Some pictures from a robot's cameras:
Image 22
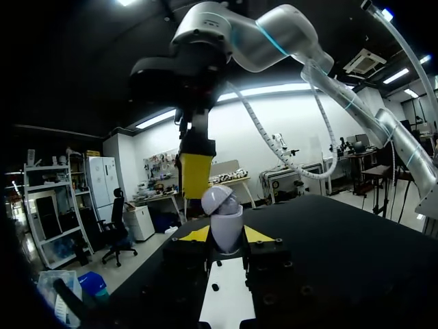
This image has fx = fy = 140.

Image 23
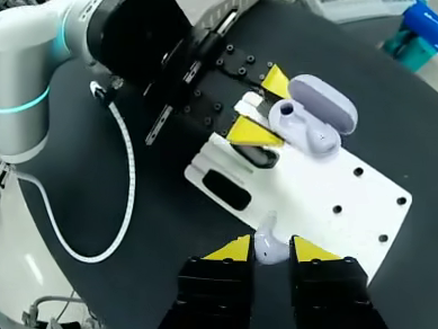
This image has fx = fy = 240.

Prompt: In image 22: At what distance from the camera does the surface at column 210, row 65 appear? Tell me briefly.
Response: It's about 0.12 m away.

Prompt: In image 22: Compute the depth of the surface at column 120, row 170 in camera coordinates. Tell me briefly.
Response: Approximately 2.77 m.

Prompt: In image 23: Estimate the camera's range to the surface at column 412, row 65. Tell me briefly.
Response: Looks like 0.89 m.

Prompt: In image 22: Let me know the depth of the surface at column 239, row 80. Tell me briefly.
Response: Roughly 2.62 m from the viewpoint.

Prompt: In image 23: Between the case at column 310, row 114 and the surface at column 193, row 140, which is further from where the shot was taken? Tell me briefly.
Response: The surface at column 193, row 140, by depth.

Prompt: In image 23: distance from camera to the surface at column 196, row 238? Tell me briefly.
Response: It's about 0.32 m away.

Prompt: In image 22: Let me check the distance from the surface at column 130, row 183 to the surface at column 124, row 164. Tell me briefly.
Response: That's roughly 0.49 m.

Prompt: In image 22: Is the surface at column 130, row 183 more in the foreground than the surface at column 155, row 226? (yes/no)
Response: No

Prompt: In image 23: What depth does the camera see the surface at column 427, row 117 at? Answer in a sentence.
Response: The camera is 0.28 m from the surface at column 427, row 117.

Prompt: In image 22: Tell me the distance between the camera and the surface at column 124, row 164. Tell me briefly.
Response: 2.93 m or so.

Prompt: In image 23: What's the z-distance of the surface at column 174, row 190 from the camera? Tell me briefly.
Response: Roughly 0.34 m from the viewpoint.

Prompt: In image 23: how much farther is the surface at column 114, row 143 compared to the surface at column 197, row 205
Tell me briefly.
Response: I'd say 0.06 m.

